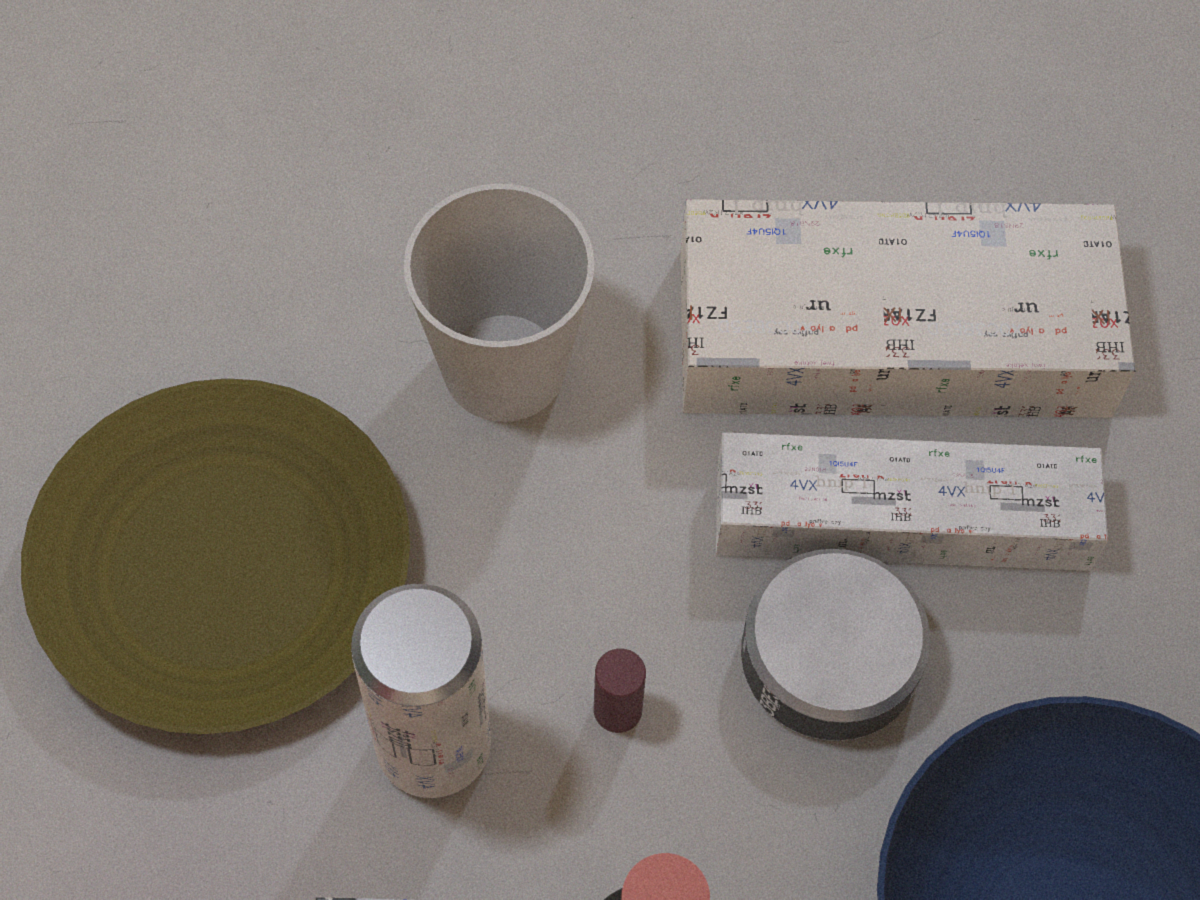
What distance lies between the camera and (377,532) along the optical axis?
102.0cm

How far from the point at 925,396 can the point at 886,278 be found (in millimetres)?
61

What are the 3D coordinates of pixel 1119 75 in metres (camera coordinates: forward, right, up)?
(1.165, 0.282, 0.203)

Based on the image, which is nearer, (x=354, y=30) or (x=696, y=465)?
(x=696, y=465)

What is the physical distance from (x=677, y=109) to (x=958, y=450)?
0.848 ft

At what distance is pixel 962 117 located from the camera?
1.151 meters

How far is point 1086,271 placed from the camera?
105.2cm

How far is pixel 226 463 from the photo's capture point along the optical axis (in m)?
1.048

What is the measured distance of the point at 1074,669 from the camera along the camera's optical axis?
101.3cm

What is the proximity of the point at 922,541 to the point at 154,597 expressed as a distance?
0.364m

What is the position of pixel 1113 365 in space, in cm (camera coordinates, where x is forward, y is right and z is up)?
(102.9, 24.6, 4.0)

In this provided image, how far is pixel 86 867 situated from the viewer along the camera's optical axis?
0.963 metres

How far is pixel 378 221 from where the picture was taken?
1116 millimetres

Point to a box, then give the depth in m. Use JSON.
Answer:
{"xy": [903, 309], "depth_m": 1.040}

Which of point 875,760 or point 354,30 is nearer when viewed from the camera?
point 875,760

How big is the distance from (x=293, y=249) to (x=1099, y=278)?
40.7 cm

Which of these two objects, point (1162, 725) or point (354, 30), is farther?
point (354, 30)

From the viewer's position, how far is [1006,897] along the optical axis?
960 mm
